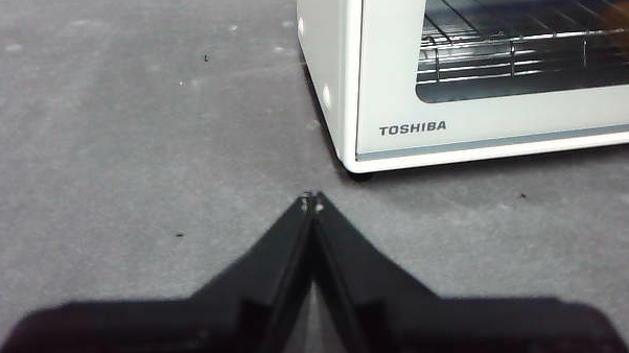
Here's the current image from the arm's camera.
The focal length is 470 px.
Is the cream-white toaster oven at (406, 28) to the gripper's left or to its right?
right

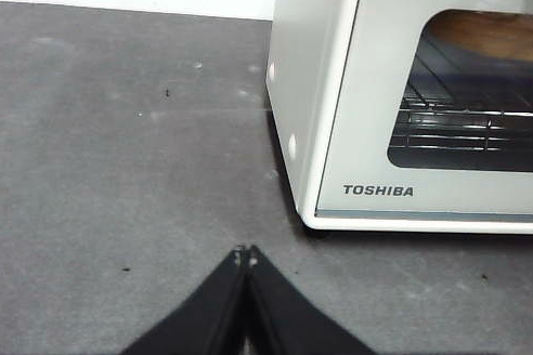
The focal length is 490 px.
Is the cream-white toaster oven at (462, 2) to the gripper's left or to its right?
right

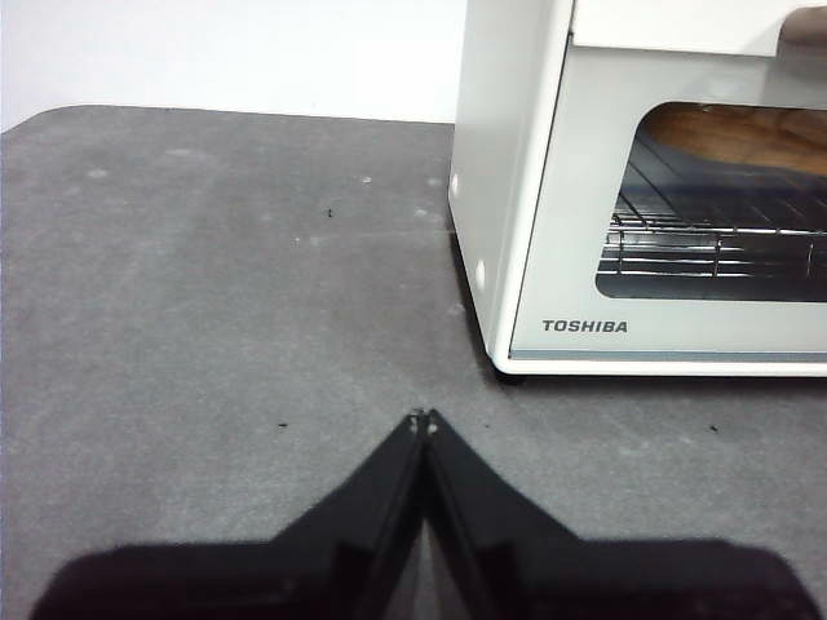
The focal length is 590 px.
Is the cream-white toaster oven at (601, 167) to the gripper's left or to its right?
right

